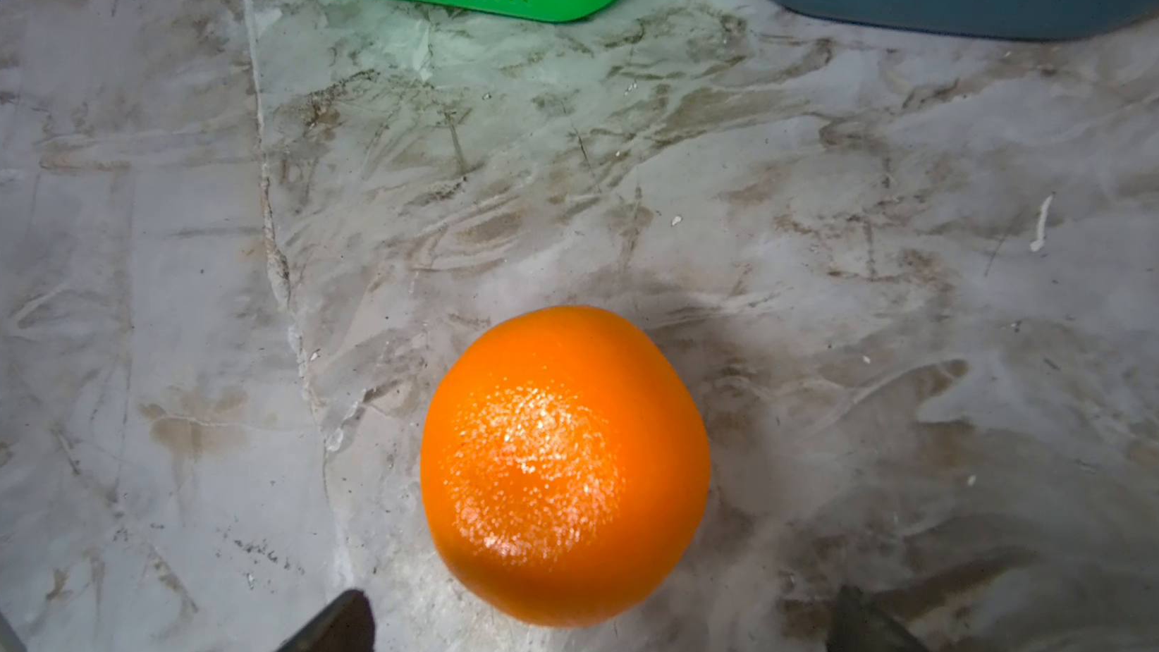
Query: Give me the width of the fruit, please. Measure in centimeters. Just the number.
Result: 7.1
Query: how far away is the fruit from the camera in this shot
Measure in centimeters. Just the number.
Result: 11.0
